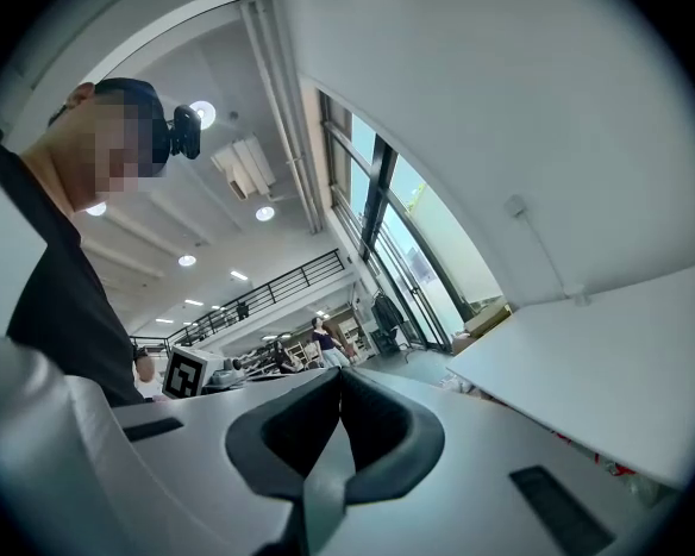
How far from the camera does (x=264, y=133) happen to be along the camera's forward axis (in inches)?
117.96

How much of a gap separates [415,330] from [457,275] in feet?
5.889

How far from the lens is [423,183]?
1654 millimetres

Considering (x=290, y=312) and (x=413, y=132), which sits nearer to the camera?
(x=413, y=132)

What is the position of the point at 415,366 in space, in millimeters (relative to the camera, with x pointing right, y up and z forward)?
(1134, -1442, 2665)

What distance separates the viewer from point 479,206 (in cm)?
87.4

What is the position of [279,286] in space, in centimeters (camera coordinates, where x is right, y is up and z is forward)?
(-210.1, -25.1, 526.0)

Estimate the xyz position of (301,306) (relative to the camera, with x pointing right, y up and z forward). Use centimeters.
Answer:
(-133.0, -82.9, 504.5)

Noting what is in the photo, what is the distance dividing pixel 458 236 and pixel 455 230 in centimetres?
6.6

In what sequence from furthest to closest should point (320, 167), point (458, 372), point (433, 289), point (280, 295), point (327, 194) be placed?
1. point (280, 295)
2. point (327, 194)
3. point (320, 167)
4. point (433, 289)
5. point (458, 372)

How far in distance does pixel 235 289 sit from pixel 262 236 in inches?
75.45

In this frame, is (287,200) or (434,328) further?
(287,200)

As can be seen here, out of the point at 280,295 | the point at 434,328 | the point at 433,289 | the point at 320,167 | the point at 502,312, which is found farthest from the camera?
the point at 280,295

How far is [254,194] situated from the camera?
422.5 cm

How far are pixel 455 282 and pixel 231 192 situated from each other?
5.122 metres

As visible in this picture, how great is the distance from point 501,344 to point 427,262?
1.559 metres

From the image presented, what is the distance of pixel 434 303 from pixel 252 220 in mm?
5215

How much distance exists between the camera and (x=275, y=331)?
511.6 cm

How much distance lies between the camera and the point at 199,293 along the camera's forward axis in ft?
15.730

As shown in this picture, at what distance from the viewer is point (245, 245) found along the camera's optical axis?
16.563 feet

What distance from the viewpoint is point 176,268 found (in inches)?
174.32

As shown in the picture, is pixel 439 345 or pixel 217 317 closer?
pixel 439 345

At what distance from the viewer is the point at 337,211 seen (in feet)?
16.225
